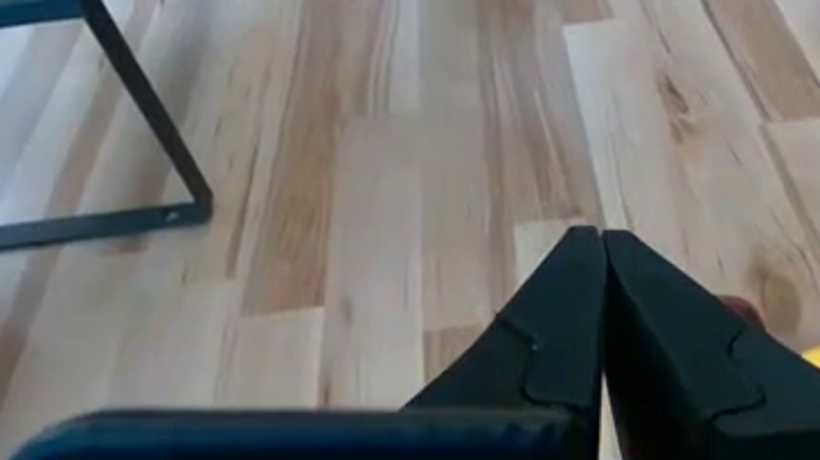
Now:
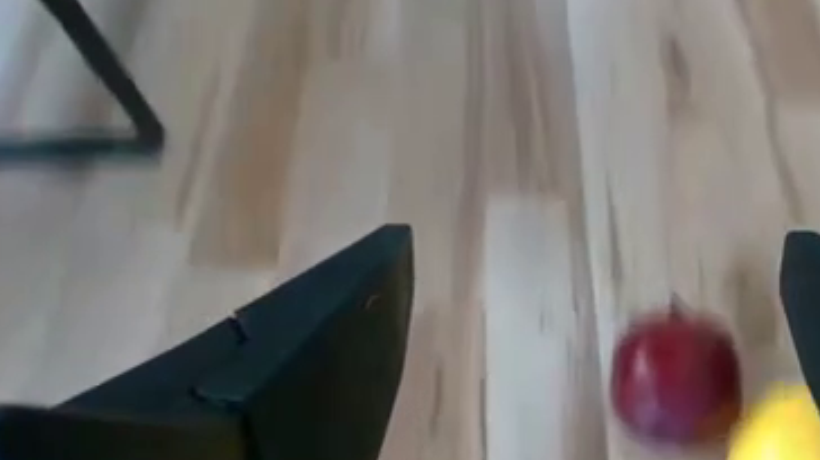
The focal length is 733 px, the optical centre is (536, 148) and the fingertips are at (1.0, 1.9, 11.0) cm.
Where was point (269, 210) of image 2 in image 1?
[313, 256]
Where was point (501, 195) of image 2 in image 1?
[526, 222]
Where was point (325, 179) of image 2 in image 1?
[362, 224]
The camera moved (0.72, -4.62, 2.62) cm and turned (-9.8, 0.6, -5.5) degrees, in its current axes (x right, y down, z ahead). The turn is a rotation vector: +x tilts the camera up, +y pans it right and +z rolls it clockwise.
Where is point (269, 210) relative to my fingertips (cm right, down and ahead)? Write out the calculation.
Match in image 1: (313, 256)
Lens distortion: small
Corrected for the turn = (313, 256) rotated by (9.8, -0.6, 5.5) degrees = (303, 108)
Shift in y = 108 - 210 = -102 px
Pixels from centre = 108 - 148 = -40 px
Depth = (focal length * move down - pixels from centre * move ahead) / shift = (733 * (-4.62) - (-40) * 2.62) / (-102) = (-3386.46 - (-104.8)) / (-102) = -3281.66 / (-102) = 32.2 cm
Right of the camera = (x - centre x) * depth / focal length = (269 - 536) * 32.2 / 733 = -11.7 cm
Down from the camera = (y - centre y) * depth / focal length = (210 - 148) * 32.2 / 733 = 2.7 cm
Offset = (right, down, depth) - fingertips = (-11.7, 2.7, 32.2) - (1.0, 1.9, 11.0) = (-12.7, 0.8, 21.2) cm
Is that point where the fingertips would close? no
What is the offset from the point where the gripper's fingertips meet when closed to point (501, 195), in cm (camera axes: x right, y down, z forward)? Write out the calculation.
Match in image 1: (526, 222)
Lens distortion: small
Corrected for the turn = (526, 222) rotated by (9.8, -0.6, 5.5) degrees = (517, 95)
Shift in y = 95 - 195 = -100 px
Pixels from centre = 95 - 148 = -53 px
Depth = (focal length * move down - pixels from centre * move ahead) / shift = (733 * (-4.62) - (-53) * 2.62) / (-100) = (-3386.46 - (-138.86)) / (-100) = -3247.6 / (-100) = 32.5 cm
Right of the camera = (x - centre x) * depth / focal length = (501 - 536) * 32.5 / 733 = -1.6 cm
Down from the camera = (y - centre y) * depth / focal length = (195 - 148) * 32.5 / 733 = 2.1 cm
Offset = (right, down, depth) - fingertips = (-1.6, 2.1, 32.5) - (1.0, 1.9, 11.0) = (-2.6, 0.2, 21.5) cm
Is that point where the fingertips would close? no
